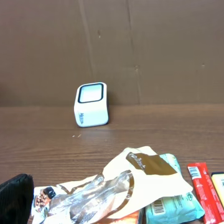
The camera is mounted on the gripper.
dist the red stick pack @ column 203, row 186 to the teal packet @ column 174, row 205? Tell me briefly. ~0.071 m
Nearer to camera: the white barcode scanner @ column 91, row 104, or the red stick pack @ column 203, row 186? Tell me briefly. The red stick pack sits closer.
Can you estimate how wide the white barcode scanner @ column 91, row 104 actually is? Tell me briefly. 0.089 m, roughly.
